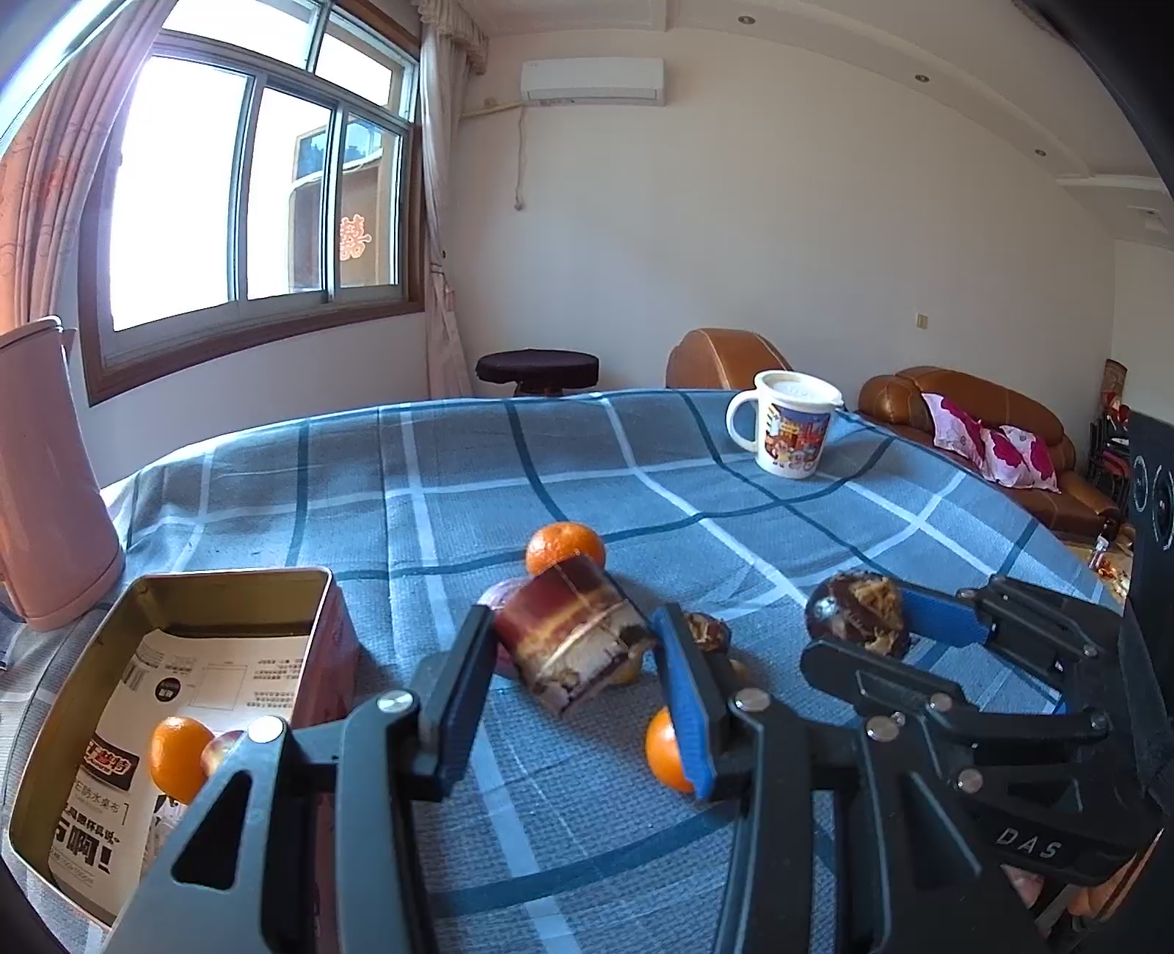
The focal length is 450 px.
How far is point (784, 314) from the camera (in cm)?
218.6
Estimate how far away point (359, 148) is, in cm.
143.3
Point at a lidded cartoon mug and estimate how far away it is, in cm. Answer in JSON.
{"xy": [792, 425], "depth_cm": 41.7}
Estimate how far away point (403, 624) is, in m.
0.235
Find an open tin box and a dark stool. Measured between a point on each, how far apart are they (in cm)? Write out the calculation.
Open tin box: pixel (219, 585), depth ≈ 18.9 cm
Dark stool: pixel (535, 367), depth ≈ 198.9 cm
Offset in the image plane ≈ 66.6 cm
Depth offset = 198.9 - 18.9 = 180.0 cm
Straight-line distance = sqrt(offset in the image plane^2 + depth offset^2) = sqrt(66.6^2 + 180.0^2) = 191.9 cm
